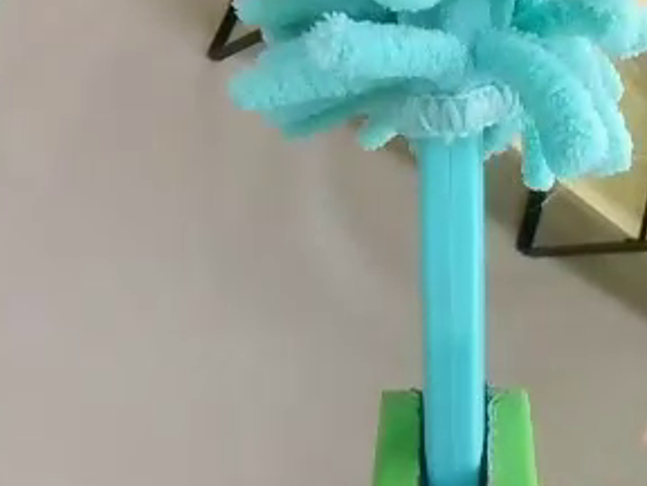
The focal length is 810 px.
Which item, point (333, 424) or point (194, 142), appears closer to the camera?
point (194, 142)

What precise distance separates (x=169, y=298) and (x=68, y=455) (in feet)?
0.49

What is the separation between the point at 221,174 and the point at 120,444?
234mm

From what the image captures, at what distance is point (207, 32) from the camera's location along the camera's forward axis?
2.209 feet

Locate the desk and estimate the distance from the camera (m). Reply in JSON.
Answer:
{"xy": [129, 291], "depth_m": 0.629}

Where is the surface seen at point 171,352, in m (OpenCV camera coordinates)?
(-0.123, 0.087, 0.646)

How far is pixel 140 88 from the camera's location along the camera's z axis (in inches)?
25.19

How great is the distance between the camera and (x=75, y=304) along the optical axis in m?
0.60

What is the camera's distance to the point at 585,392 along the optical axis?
3.050 feet

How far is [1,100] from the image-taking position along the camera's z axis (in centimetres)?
57.5

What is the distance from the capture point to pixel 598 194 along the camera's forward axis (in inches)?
27.80

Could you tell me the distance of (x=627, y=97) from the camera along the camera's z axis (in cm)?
74.4

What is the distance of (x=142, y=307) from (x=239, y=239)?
0.338 feet

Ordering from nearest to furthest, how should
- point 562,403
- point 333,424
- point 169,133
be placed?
point 169,133 < point 333,424 < point 562,403

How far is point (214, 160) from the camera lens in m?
0.67

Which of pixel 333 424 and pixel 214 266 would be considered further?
pixel 333 424

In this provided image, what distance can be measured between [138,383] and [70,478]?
0.09m

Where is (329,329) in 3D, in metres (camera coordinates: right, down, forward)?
(0.004, 0.078, 0.732)
